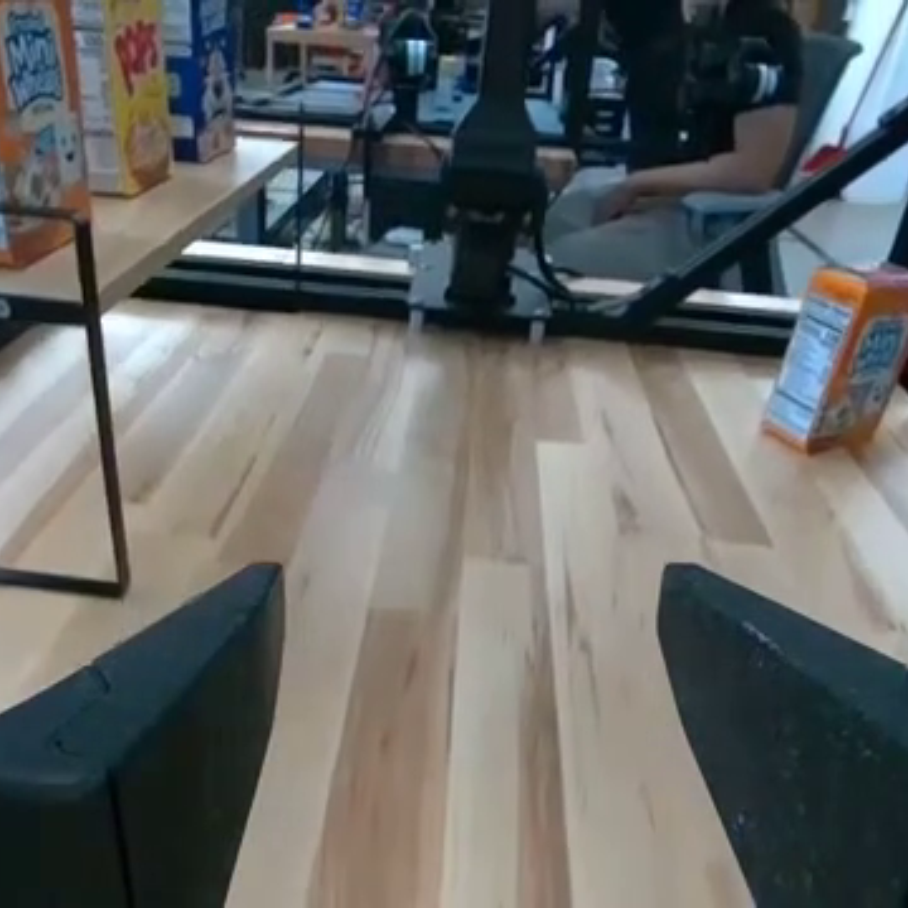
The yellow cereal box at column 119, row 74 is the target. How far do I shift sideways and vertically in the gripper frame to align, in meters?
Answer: left 0.167, up 0.102
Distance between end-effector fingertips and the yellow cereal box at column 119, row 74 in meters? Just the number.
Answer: 0.432
